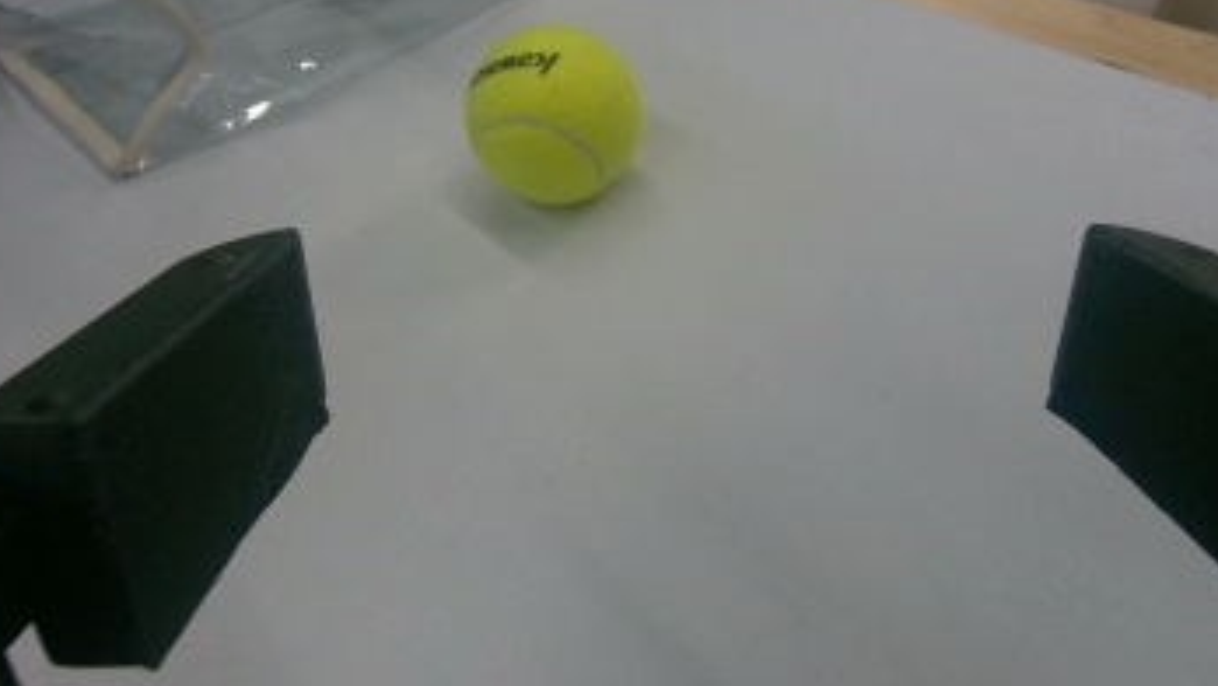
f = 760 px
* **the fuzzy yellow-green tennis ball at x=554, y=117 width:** 6 cm
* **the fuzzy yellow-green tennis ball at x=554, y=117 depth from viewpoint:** 26 cm
